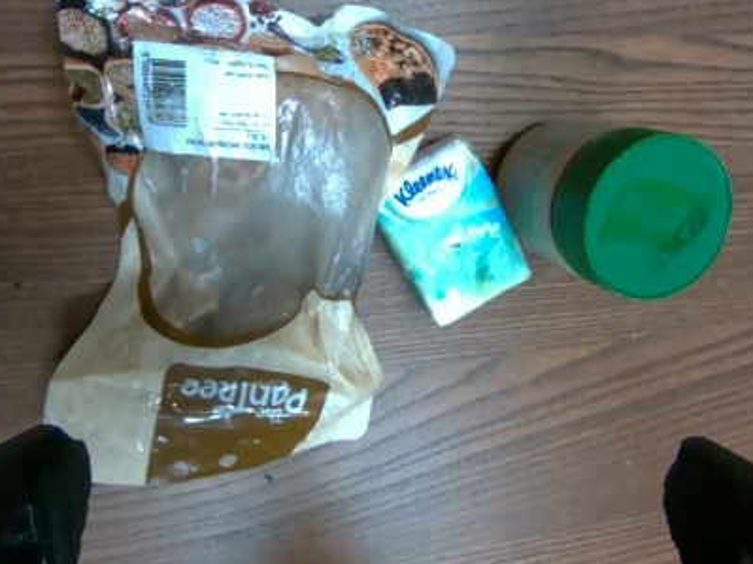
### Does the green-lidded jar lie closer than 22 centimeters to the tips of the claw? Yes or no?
Yes

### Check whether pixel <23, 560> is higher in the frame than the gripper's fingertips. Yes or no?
No.

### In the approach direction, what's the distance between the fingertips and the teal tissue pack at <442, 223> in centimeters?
Around 18.1 centimeters to go.

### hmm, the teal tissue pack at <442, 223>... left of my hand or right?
Right, no doubt.

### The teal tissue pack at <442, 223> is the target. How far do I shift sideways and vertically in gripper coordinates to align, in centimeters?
The gripper should go 3.1 centimeters to the right and 4.0 centimeters down.

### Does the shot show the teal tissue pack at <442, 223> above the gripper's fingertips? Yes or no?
Yes.

